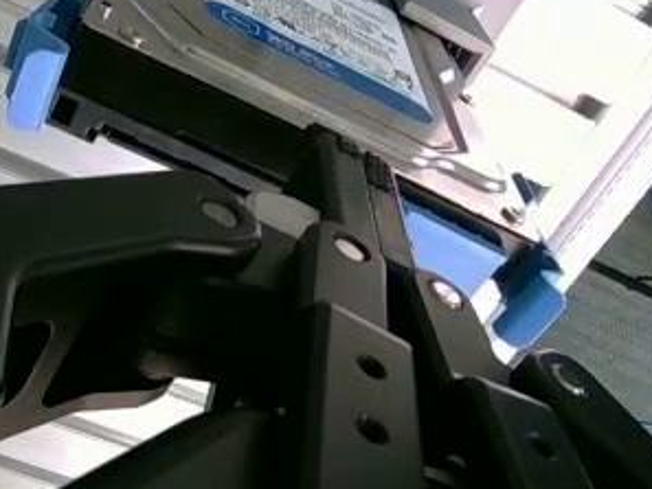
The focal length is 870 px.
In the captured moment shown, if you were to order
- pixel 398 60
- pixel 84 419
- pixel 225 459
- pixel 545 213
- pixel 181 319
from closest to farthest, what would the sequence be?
pixel 225 459, pixel 181 319, pixel 398 60, pixel 545 213, pixel 84 419

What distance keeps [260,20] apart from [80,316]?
0.12 metres

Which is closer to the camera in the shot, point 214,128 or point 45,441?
point 214,128

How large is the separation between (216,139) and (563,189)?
0.22 meters

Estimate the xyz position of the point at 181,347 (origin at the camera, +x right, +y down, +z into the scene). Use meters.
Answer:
(-0.018, 0.013, 0.109)

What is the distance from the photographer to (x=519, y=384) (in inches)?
4.59

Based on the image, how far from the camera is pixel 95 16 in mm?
154

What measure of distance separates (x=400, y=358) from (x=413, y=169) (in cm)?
8.2

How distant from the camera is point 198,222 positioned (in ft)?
0.35

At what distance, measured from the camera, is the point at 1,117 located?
1.060ft

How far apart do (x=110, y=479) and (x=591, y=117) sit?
30.1cm

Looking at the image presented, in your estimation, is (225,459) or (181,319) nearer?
(225,459)

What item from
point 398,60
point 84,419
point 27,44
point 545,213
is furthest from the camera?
point 84,419

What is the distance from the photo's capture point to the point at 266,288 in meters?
0.11

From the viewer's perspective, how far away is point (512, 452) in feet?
0.30

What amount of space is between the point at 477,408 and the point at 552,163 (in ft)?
0.87

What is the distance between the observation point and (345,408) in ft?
0.28

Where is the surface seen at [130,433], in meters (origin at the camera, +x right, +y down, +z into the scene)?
(-0.094, 0.090, 0.411)

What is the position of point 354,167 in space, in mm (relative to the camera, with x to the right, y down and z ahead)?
(5, -13, 151)

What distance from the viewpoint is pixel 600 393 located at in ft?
0.39

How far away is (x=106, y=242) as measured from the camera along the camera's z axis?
0.09 metres

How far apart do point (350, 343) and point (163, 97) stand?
0.08m

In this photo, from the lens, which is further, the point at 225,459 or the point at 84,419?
the point at 84,419
